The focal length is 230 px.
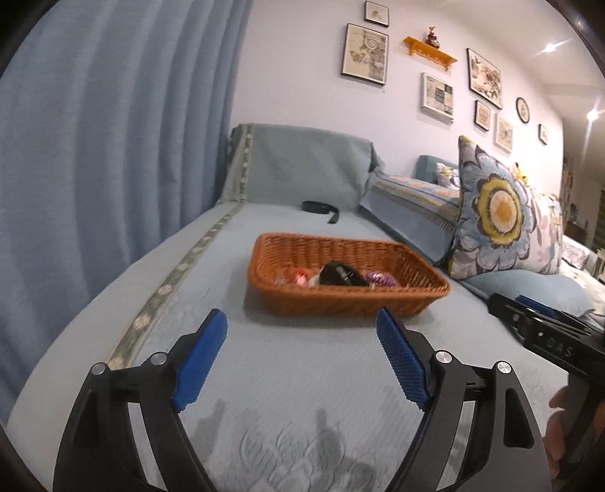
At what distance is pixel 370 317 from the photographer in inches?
12.42

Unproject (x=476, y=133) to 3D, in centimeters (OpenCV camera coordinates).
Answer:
(141.0, -94.4, 131.7)

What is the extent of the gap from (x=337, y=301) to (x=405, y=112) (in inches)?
60.72

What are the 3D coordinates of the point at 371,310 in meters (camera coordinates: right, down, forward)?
(0.093, 0.082, 0.300)

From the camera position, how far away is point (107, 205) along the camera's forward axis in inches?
14.48

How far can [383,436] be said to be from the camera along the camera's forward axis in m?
0.145

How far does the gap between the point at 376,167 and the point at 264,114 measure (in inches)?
29.25

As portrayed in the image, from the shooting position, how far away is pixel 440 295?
0.277 m

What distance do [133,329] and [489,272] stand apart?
2.402 ft

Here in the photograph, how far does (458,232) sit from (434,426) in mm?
602

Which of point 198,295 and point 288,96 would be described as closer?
point 198,295

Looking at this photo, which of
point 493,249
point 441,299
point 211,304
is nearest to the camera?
point 211,304

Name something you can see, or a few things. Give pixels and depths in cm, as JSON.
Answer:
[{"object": "sofa cover", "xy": [302, 378], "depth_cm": 20.8}]

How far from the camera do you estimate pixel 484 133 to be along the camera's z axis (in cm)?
131.3

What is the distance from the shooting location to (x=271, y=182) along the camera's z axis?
117.9 centimetres

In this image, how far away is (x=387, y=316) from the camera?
0.334 feet

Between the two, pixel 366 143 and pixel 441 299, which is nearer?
pixel 441 299

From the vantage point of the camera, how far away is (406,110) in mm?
1258
